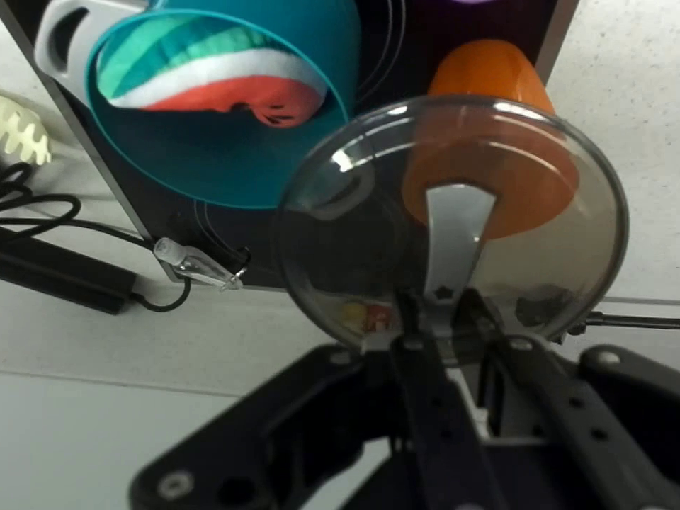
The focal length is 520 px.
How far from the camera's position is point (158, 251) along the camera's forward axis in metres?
0.452

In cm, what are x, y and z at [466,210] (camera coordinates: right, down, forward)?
(3.4, -1.2, 14.2)

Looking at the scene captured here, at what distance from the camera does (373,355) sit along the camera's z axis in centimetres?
13.0

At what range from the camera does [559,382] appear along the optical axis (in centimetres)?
10.3

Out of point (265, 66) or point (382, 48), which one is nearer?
point (265, 66)

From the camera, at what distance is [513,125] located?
0.447ft

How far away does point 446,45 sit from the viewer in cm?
26.8

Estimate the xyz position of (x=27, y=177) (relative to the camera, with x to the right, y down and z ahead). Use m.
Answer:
(-0.250, -0.062, 0.414)

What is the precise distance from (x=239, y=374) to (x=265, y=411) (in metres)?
0.461

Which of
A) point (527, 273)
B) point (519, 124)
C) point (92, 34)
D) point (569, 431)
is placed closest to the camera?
point (569, 431)

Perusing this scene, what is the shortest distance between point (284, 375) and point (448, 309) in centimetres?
6.4

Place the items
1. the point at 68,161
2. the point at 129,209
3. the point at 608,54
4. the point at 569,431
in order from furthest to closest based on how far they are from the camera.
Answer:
1. the point at 129,209
2. the point at 68,161
3. the point at 608,54
4. the point at 569,431

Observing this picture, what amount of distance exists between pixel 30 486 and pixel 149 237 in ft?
0.886

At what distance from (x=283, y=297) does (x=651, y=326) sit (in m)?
0.364

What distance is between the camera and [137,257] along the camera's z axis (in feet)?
1.689

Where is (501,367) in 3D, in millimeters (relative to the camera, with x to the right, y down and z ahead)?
(36, 26, 117)

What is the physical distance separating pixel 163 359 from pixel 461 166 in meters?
0.487

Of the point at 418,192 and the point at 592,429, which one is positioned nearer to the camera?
the point at 592,429

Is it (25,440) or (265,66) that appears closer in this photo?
(265,66)

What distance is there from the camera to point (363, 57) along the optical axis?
281 mm

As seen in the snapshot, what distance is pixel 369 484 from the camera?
87 millimetres

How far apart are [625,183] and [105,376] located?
514 millimetres

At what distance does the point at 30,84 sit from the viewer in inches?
12.90
